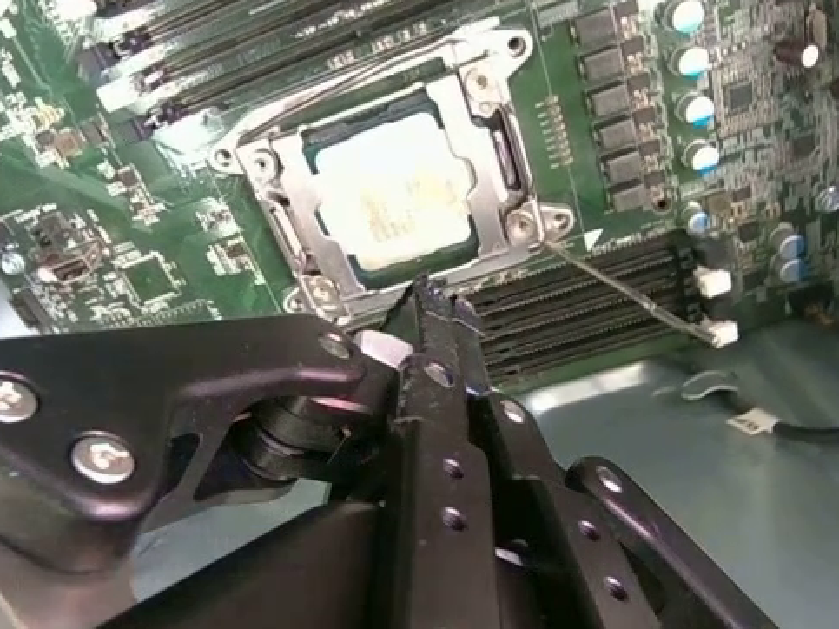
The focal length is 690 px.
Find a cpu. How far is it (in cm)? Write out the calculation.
Position in the image: (396, 195)
Endpoints: (322, 220), (464, 168)
Size in the image = √((464 - 322)² + (220 - 168)²) = 151 px
Real size ≈ 4.7 cm
Depth = focal length · real size / size in the image = 690 · 4.7 / 151 = 21.5 cm
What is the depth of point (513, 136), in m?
0.20
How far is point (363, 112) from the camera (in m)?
0.20
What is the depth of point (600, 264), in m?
0.23
